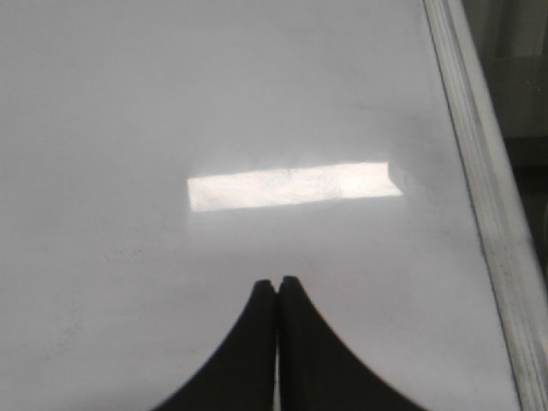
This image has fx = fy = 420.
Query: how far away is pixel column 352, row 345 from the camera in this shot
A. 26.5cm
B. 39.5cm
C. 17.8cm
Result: C
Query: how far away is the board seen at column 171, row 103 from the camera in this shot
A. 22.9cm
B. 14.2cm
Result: A
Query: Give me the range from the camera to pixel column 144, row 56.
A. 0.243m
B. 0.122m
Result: A
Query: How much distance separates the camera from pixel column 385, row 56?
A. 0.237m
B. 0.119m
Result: A
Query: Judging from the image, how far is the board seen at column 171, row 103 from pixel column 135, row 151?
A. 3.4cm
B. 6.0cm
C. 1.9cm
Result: A
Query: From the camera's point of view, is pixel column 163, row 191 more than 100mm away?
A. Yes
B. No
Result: A
